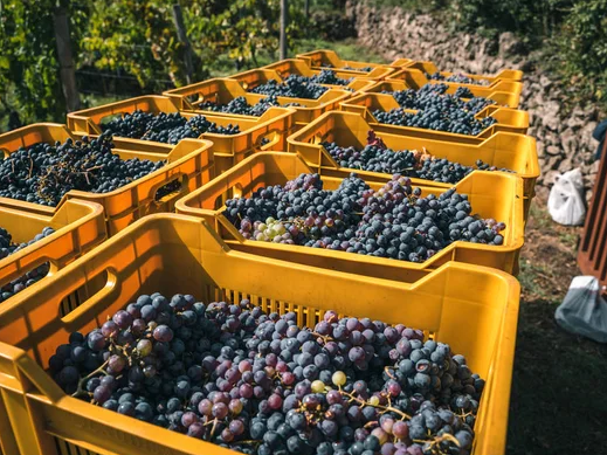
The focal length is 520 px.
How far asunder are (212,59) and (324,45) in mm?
8794

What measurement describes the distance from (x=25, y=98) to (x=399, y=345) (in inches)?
218

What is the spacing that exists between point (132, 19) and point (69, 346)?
6971mm

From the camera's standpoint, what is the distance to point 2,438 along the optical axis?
111cm

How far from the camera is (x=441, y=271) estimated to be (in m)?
1.44

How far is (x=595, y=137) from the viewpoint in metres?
5.22

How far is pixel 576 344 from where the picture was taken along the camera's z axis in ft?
11.7

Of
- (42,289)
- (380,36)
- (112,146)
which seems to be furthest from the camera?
(380,36)

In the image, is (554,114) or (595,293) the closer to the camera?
(595,293)

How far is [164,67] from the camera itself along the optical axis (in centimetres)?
773

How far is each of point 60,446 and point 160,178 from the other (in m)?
1.24

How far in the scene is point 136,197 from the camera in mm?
2017

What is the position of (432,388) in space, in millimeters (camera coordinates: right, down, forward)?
(320, 402, 1298)

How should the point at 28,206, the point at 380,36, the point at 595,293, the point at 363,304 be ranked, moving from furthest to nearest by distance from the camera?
the point at 380,36 > the point at 595,293 > the point at 28,206 > the point at 363,304

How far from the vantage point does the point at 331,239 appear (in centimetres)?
194

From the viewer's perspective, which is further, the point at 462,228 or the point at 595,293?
the point at 595,293

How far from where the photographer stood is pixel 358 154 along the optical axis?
110 inches

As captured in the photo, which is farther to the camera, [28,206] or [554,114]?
[554,114]

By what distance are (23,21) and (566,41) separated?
672 centimetres

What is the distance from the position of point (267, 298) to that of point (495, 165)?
5.88ft

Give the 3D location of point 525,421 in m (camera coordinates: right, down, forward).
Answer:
(1.23, 1.08, 2.90)

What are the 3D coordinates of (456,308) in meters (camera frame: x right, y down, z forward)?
(0.43, 0.23, 1.47)

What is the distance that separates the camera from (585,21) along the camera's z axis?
22.2 ft
